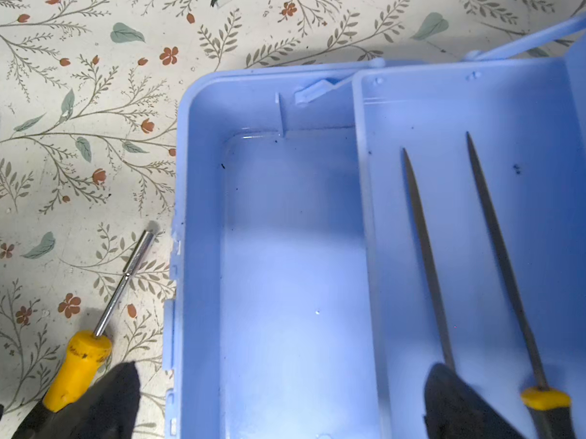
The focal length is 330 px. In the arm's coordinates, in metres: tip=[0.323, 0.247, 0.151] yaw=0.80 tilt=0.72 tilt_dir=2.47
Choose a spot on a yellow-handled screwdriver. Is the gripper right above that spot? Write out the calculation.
Yellow-handled screwdriver: pixel (90, 345)
Spot straight below the gripper: (294, 325)
Gap right in the picture ~ -0.134 m
Gap up in the picture ~ -0.010 m
Picture right, in the arm's axes = (cos(yaw), sin(yaw)) = (cos(0.80), sin(0.80)) = (0.697, 0.717)
Picture up, in the arm's axes = (-sin(yaw), cos(yaw)) = (-0.717, 0.697)
Move = gap right * picture right + gap up * picture up = -0.134 * (0.697, 0.717) + (-0.010) * (-0.717, 0.697) = (-0.086, -0.103) m
Goal = tip + move = (0.323, 0.247) + (-0.086, -0.103) = (0.237, 0.144) m
Distance to move = sqrt((-0.086)**2 + (-0.103)**2) = 0.134 m
Lined up (within 0.02 m)? 0.134 >= 0.02, so no
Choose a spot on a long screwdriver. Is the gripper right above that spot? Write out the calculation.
Long screwdriver: pixel (548, 402)
Spot straight below the gripper: (294, 325)
Gap right in the picture ~ 0.109 m
Gap up in the picture ~ -0.020 m
Picture right, in the arm's axes = (cos(yaw), sin(yaw)) = (cos(0.80), sin(0.80)) = (0.697, 0.717)
Picture up, in the arm's axes = (-sin(yaw), cos(yaw)) = (-0.717, 0.697)
Move = gap right * picture right + gap up * picture up = 0.109 * (0.697, 0.717) + (-0.020) * (-0.717, 0.697) = (0.090, 0.064) m
Goal = tip + move = (0.323, 0.247) + (0.090, 0.064) = (0.413, 0.311) m
Distance to move = sqrt(0.090**2 + 0.064**2) = 0.110 m
Lined up (within 0.02 m)? 0.110 >= 0.02, so no
